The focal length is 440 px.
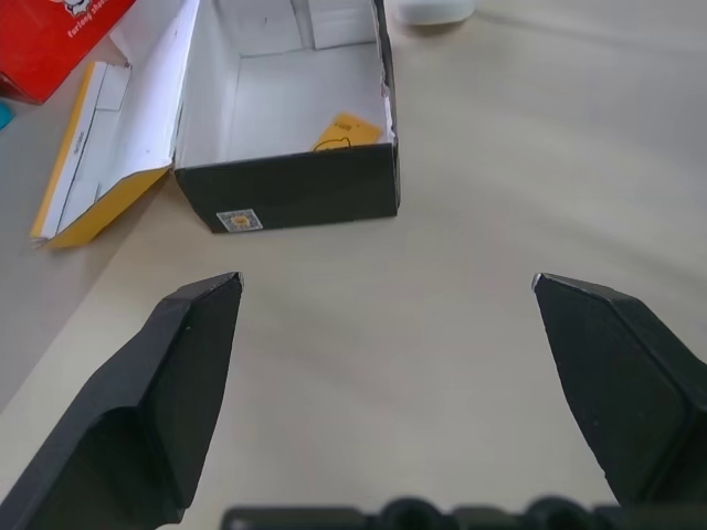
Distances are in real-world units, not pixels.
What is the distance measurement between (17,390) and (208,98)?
0.220 meters

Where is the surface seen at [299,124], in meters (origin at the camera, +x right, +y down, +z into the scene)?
(-0.037, -0.103, 0.315)

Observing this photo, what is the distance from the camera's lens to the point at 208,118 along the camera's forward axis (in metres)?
0.302

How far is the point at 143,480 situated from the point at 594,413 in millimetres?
77

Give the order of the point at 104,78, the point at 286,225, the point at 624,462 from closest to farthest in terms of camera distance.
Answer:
the point at 624,462
the point at 286,225
the point at 104,78

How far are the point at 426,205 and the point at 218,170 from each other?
126 millimetres

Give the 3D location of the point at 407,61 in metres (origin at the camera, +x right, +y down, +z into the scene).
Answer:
(0.042, -0.158, 0.333)

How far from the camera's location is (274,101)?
1.077 ft

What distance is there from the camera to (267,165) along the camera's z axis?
0.777 ft

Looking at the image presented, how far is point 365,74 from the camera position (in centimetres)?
33.1

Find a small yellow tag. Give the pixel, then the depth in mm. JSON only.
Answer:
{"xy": [341, 130], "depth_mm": 274}

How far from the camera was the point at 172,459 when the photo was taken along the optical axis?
0.065 metres

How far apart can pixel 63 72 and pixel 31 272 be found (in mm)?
218

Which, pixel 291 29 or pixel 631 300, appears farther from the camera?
pixel 291 29

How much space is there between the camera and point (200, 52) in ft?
1.004

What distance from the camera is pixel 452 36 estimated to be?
340 millimetres

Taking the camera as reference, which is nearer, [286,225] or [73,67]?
[286,225]

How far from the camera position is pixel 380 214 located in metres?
0.271
